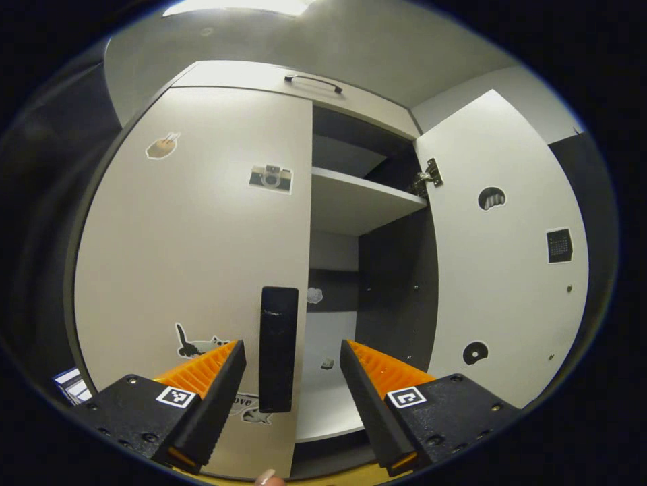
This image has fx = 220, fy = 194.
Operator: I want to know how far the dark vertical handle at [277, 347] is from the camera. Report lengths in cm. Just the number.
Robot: 15.1
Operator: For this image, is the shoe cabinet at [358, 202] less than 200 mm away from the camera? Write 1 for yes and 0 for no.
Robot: 0
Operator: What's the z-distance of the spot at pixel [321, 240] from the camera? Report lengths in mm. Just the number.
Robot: 578
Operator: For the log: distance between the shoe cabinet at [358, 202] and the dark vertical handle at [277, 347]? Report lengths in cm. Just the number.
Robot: 31.8
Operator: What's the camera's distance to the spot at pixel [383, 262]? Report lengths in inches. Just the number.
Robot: 19.3
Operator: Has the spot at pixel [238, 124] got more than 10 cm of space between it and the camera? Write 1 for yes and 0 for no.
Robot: 1
